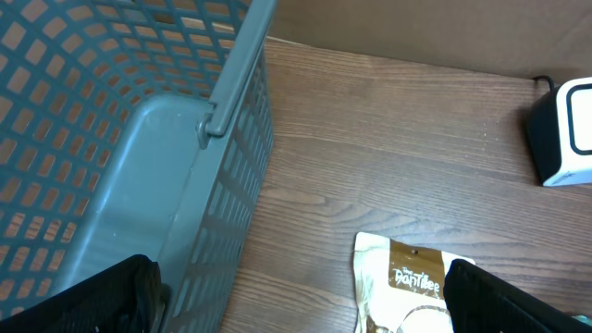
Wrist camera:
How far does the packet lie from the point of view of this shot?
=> 0.368 m
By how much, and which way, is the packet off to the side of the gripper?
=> 0.126 m right
